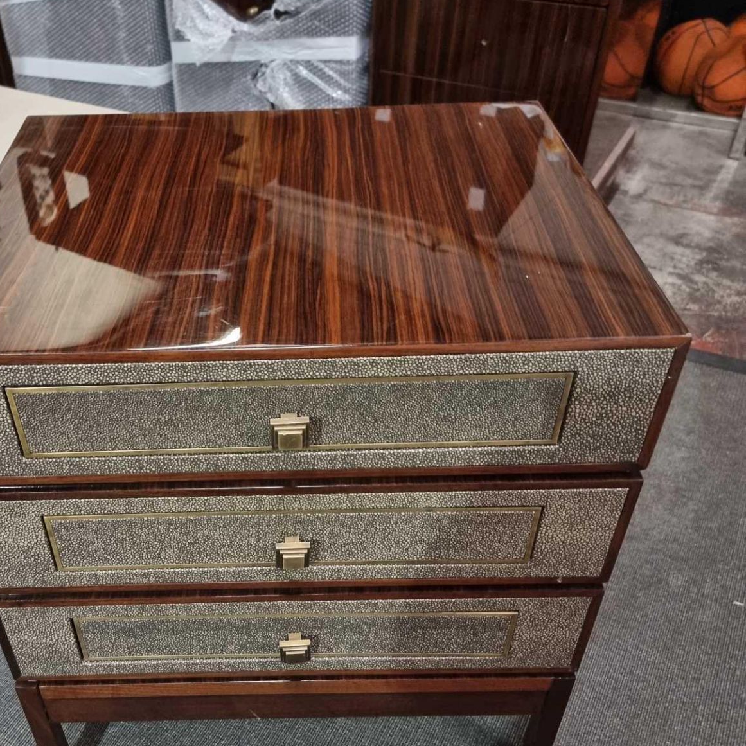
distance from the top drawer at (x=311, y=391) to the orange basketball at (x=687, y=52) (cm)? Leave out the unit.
210.8
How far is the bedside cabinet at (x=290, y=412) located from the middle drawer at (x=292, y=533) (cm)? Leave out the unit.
13.3
